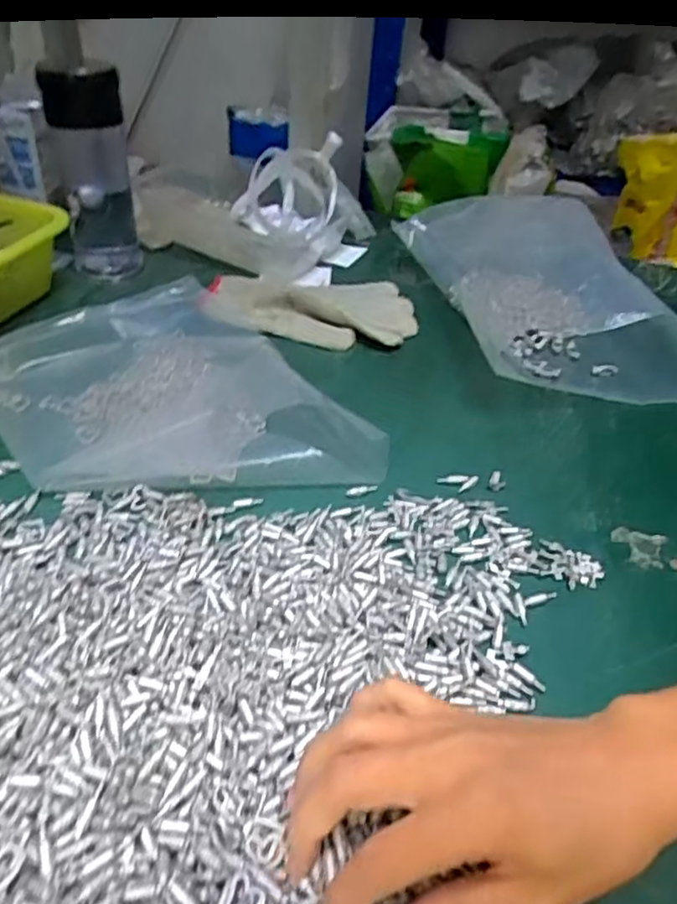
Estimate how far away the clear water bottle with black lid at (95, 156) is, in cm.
64.5
